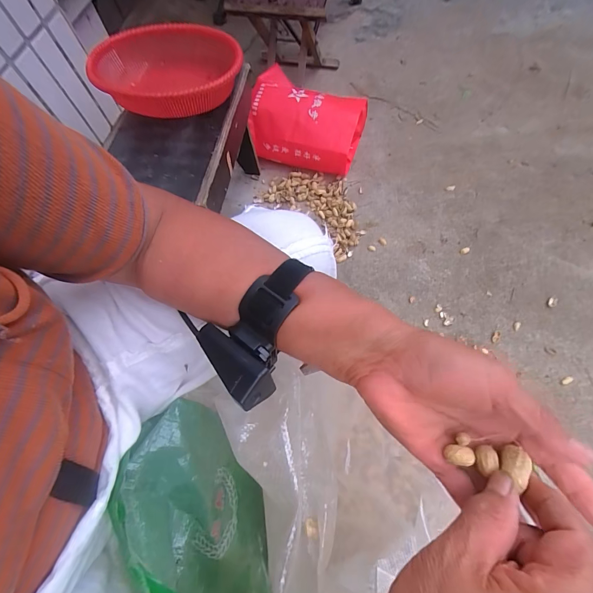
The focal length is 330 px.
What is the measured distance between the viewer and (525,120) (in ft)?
3.740

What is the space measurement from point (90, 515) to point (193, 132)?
2.078 ft

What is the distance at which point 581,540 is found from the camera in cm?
15.4

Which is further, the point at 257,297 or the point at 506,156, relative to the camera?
the point at 506,156

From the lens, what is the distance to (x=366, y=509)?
0.473 metres

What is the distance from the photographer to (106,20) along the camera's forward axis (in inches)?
42.55

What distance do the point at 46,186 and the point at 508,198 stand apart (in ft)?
3.678

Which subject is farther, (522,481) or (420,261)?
(420,261)

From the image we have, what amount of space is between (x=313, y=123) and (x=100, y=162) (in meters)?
0.826

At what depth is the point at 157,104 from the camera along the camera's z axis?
2.036 feet

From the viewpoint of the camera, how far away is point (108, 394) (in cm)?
30.8

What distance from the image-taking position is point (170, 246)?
24.9 cm

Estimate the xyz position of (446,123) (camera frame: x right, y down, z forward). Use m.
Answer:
(0.543, -0.625, 1.177)

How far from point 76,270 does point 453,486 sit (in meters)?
0.293

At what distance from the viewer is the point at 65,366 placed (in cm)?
23.3

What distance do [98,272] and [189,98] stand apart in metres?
0.516

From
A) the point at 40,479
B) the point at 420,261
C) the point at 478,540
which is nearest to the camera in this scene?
the point at 478,540

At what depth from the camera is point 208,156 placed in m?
0.602

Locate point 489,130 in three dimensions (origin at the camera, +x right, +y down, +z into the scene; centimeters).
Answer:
(66.9, -57.4, 112.5)

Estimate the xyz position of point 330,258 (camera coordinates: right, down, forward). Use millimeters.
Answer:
(36, -40, 342)

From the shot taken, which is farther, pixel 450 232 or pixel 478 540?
pixel 450 232

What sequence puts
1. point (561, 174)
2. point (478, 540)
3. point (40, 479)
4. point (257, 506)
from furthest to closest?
point (561, 174) → point (257, 506) → point (40, 479) → point (478, 540)

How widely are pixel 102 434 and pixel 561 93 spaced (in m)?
1.734
